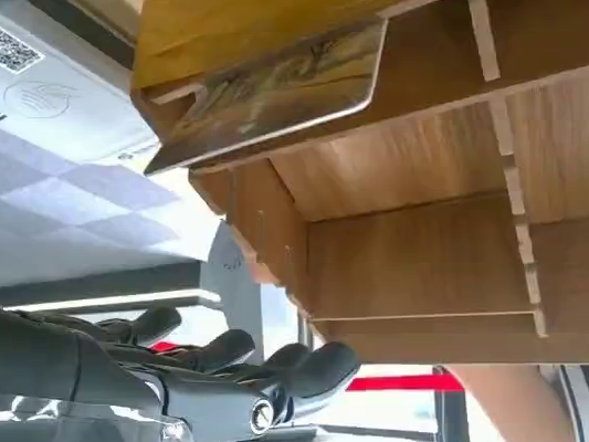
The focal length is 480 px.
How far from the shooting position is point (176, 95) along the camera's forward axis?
14.6 cm

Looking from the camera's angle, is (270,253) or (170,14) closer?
(170,14)

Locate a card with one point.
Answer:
(266, 91)

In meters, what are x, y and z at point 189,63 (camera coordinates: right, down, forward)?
(-0.032, -0.048, 0.142)

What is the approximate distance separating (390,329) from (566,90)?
0.12m

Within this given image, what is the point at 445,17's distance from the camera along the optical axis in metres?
0.15

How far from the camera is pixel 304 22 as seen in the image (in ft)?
0.42

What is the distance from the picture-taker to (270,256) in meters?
0.21

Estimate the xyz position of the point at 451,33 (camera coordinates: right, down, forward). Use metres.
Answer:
(0.044, -0.054, 0.144)

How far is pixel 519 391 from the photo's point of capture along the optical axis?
73.3 centimetres

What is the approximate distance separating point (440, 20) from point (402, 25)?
1.1 centimetres

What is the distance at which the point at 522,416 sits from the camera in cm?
72.5

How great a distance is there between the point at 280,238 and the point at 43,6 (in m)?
0.14

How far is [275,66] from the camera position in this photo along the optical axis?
0.13 meters

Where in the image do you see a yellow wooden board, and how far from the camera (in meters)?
(262,2), 0.137 meters

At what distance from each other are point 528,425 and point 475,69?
0.73 m

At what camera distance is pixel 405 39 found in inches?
5.94
